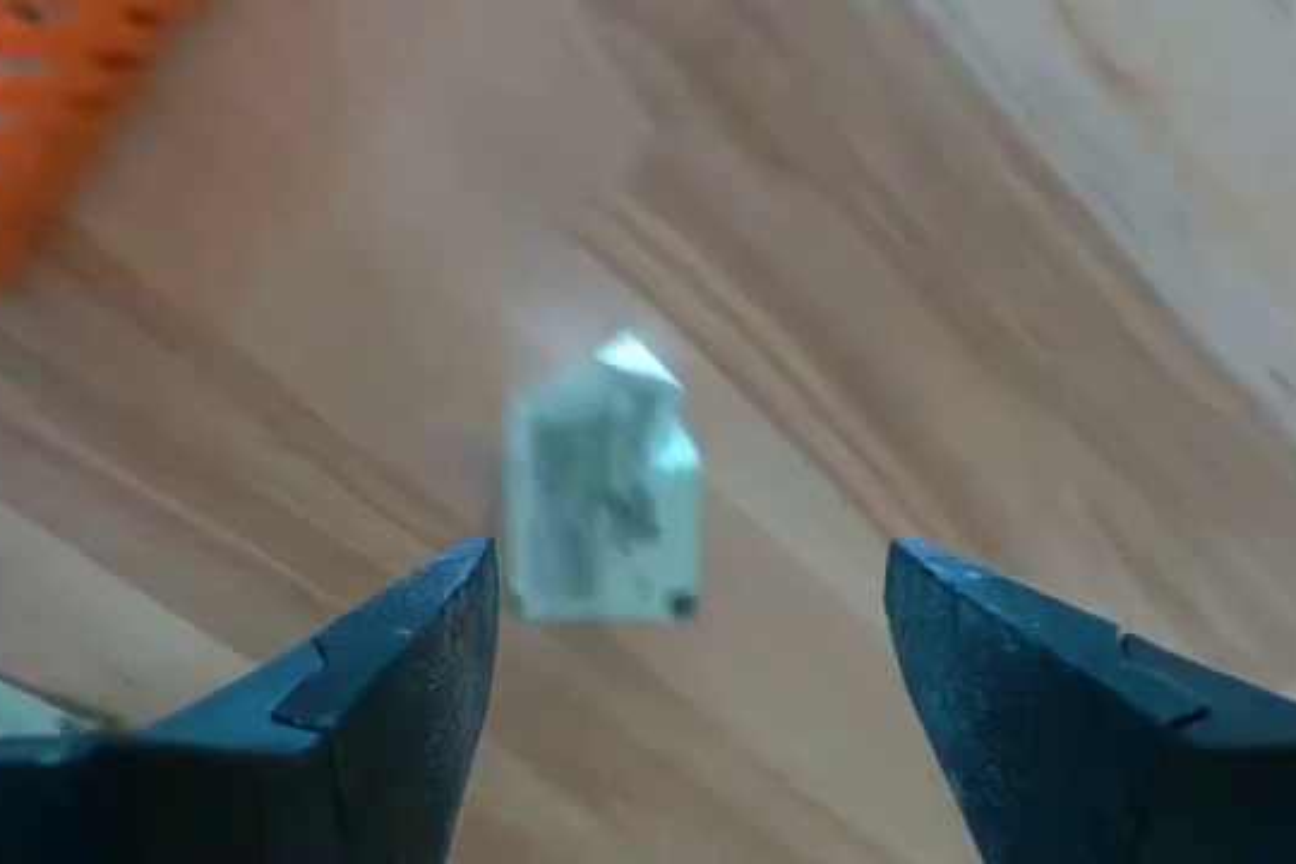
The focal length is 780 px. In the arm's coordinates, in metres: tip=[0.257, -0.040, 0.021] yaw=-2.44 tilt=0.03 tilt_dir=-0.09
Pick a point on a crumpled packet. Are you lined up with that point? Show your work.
Crumpled packet: pixel (606, 490)
Spot straight below the gripper: (693, 474)
Error right in the picture ≈ -0.016 m
Error up in the picture ≈ -0.003 m
Picture right, in the arm's axes = (cos(yaw), sin(yaw)) = (cos(-2.44), sin(-2.44)) = (-0.764, -0.645)
Picture up, in the arm's axes = (-sin(yaw), cos(yaw)) = (0.645, -0.764)
Move = error right × picture right + error up × picture up = -0.016 × (-0.764, -0.645) + (-0.003) × (0.645, -0.764) = (0.010, 0.013) m
Target = tip + move = (0.257, -0.040) + (0.010, 0.013) = (0.267, -0.027) m
Distance to move = √(0.010² + 0.013²) = 0.016 m
Lined up (within 0.02 m)? 0.016 < 0.02, so yes
